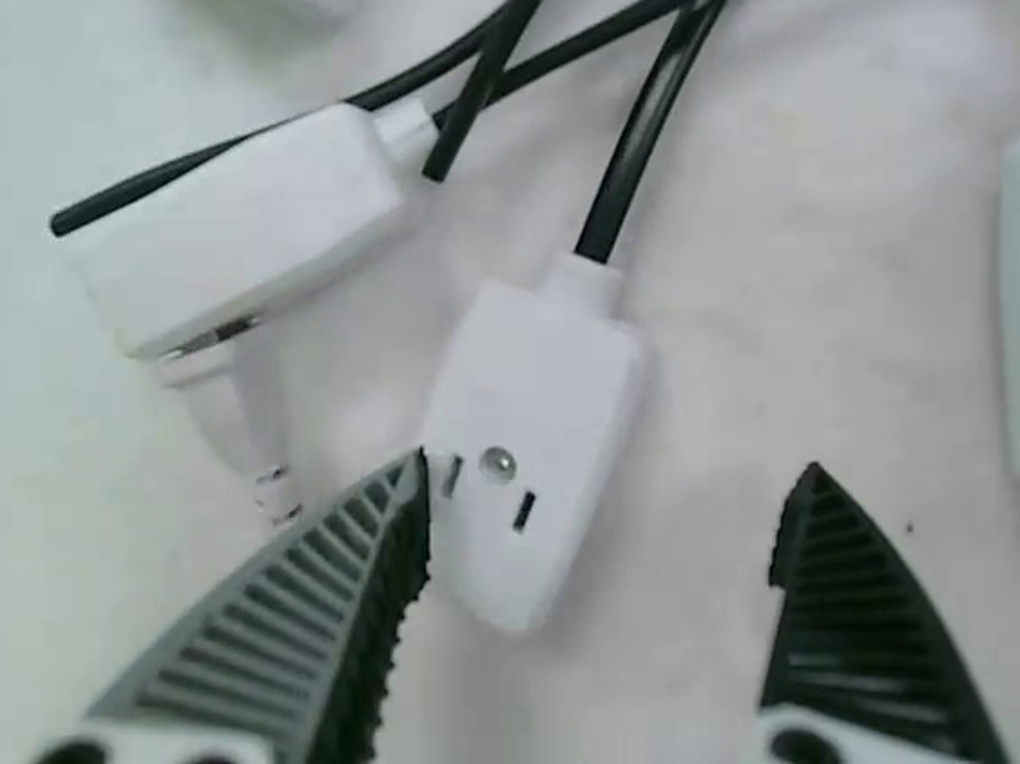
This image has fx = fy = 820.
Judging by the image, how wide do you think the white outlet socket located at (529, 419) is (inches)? around 1.1 in
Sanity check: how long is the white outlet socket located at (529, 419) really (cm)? around 5.4 cm
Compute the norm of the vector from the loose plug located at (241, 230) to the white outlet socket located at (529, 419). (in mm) around 50 mm
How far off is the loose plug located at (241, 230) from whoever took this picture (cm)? around 11.8 cm
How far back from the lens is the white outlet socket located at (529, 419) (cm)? around 11.8 cm
